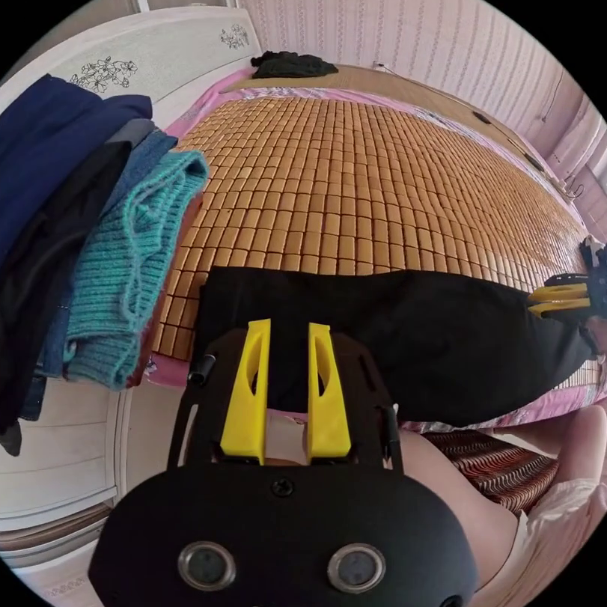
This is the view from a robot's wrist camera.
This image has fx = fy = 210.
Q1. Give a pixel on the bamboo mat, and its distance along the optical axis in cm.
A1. (377, 180), 32 centimeters

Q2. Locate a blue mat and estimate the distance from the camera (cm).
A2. Not in the image

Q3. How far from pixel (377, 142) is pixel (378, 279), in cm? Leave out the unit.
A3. 35

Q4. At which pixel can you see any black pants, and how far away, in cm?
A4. (408, 344), 21 centimeters

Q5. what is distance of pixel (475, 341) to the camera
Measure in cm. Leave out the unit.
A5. 21

